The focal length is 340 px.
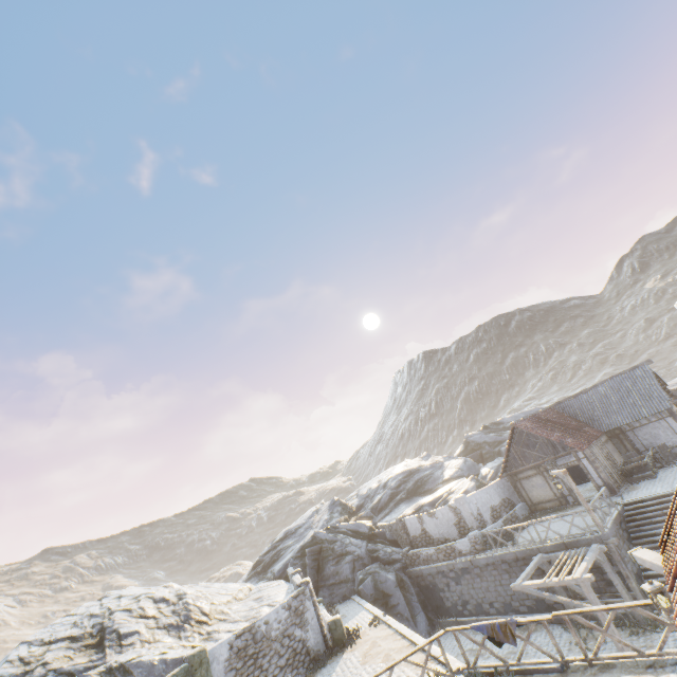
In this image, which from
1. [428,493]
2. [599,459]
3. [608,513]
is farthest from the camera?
[428,493]

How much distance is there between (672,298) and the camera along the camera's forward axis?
79.1m

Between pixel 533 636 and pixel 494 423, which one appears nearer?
pixel 533 636

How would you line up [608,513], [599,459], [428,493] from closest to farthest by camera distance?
[608,513] → [599,459] → [428,493]

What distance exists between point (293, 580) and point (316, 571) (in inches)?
212

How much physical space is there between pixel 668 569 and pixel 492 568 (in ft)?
59.8

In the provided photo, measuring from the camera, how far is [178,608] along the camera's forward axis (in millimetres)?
20609

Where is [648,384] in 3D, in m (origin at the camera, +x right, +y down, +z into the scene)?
(21.57, 3.20, 23.52)

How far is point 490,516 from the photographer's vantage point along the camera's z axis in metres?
22.8

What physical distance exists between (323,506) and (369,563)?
1238cm

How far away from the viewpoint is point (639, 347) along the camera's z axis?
71.7m

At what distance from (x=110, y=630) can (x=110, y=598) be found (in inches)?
239

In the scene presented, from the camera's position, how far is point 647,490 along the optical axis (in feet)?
61.9

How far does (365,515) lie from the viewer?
3438 centimetres

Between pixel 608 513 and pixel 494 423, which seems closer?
pixel 608 513

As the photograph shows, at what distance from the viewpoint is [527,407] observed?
76125 mm

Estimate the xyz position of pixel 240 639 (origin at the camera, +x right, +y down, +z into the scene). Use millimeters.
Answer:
(-4121, 12676, 14258)

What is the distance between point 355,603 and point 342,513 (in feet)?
41.5

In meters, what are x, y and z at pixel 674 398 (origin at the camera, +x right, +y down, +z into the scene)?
(24.77, 4.41, 24.97)

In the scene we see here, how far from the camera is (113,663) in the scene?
45.4ft

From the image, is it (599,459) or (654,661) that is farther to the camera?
(599,459)

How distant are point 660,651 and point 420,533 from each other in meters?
18.8

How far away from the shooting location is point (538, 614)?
1777 cm
